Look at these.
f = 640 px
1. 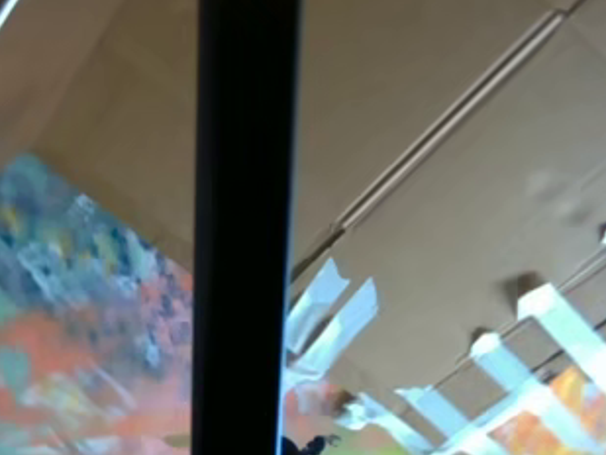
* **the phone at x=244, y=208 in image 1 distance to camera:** 6 cm
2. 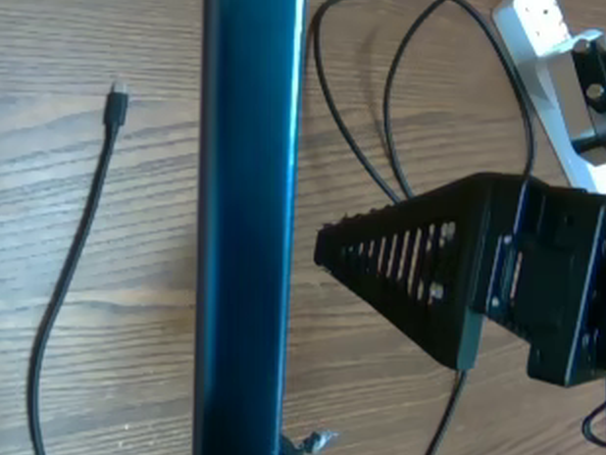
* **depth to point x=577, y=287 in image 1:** 100 cm
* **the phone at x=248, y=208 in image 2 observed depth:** 6 cm
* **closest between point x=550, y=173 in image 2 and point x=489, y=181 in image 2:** Point x=489, y=181 in image 2
